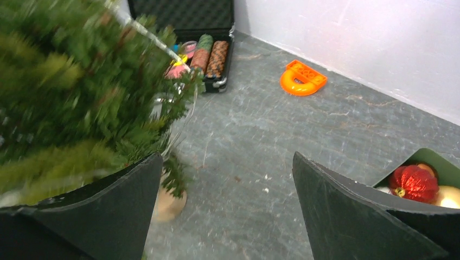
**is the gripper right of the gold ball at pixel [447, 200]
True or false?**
false

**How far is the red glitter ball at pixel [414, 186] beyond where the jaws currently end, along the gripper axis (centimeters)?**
5.8 cm

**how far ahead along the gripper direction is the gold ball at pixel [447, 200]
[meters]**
0.045 m

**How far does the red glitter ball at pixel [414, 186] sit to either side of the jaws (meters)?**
0.250 m to the right

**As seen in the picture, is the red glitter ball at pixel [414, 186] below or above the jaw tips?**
below

